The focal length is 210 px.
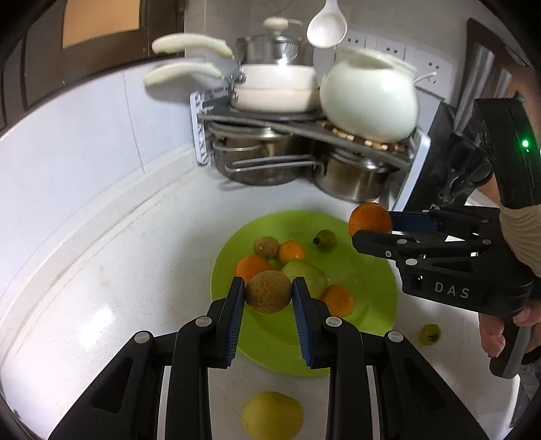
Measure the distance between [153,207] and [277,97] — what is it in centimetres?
28.2

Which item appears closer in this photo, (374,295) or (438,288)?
(438,288)

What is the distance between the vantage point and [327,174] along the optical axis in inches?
13.61

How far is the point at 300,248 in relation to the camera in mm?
239

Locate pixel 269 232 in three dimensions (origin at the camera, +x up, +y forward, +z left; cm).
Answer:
(-0.4, 28.1, -0.3)

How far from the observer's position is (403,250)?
0.107m

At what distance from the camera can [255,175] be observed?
361 mm

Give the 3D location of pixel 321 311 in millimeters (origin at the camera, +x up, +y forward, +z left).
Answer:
(-36, 85, -23)

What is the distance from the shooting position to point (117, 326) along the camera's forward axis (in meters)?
0.181

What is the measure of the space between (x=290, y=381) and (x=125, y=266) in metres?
0.257

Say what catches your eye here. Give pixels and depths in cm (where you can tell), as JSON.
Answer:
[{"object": "yellow fruit", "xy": [272, 414]}, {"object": "brown round fruit", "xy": [268, 291], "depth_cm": 10.7}, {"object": "green plate", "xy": [368, 325], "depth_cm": 18.8}, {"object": "counter", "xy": [101, 288], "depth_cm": 21.2}]

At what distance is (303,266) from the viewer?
0.645ft

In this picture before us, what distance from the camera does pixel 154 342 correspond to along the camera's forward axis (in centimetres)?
6.2

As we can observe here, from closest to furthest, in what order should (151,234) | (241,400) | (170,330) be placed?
1. (241,400)
2. (170,330)
3. (151,234)

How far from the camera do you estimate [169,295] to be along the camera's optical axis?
0.721 feet

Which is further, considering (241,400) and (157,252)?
(157,252)

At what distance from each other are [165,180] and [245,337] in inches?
13.03

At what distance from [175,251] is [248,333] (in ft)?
0.513
